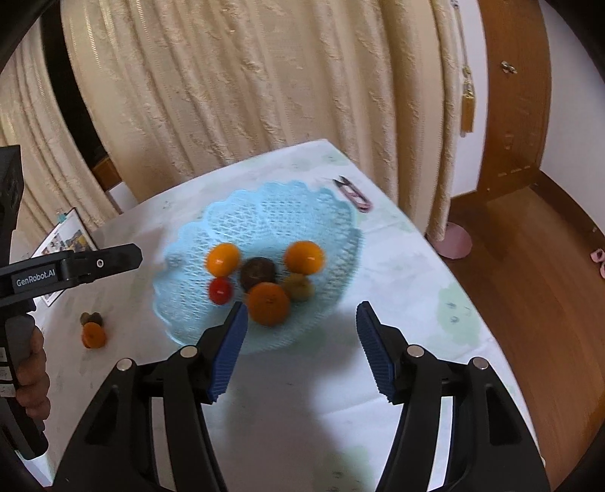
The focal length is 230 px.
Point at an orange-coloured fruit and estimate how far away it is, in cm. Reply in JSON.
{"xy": [267, 301], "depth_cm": 19.4}
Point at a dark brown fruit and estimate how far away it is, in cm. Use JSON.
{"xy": [257, 270], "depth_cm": 22.7}
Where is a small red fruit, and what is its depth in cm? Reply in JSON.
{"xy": [219, 289], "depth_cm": 22.6}
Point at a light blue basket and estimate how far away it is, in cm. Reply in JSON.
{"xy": [263, 221], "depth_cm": 29.4}
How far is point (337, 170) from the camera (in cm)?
38.3
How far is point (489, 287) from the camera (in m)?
0.846
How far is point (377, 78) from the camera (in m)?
0.533
